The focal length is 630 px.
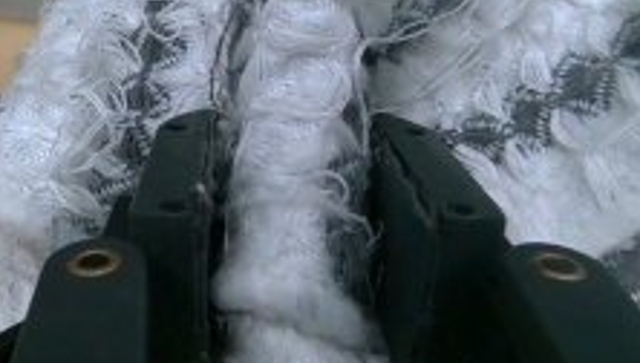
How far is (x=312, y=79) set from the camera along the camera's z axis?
8.8 centimetres

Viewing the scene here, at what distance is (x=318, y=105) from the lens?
0.087m

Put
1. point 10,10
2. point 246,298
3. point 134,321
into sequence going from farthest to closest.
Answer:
point 10,10 → point 246,298 → point 134,321

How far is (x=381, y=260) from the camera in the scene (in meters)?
0.085

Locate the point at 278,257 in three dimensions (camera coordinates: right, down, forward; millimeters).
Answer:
(-5, 9, 79)

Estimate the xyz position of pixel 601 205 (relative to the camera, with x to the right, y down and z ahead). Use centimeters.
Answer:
(4.2, 0.3, 10.1)

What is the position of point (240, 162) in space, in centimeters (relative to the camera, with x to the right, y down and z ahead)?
(-1.1, -0.3, 8.4)

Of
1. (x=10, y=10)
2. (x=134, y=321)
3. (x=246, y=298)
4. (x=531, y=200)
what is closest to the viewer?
(x=134, y=321)

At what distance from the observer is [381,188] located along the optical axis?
0.285 feet

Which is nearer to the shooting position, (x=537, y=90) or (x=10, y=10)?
(x=537, y=90)

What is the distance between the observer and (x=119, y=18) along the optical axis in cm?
9.4

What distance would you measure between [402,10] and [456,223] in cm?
4.1

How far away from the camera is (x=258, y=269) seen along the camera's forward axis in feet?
0.256

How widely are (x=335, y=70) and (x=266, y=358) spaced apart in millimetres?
40

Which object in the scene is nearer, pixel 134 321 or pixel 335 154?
pixel 134 321

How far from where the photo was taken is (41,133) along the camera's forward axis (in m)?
0.087

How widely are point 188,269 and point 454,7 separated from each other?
61 mm

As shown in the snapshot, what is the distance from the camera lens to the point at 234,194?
0.271 feet

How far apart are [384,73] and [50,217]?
56 millimetres

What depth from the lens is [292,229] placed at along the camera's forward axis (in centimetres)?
8.1

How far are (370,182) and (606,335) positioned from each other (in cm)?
3.7

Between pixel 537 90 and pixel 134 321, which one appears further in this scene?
pixel 537 90
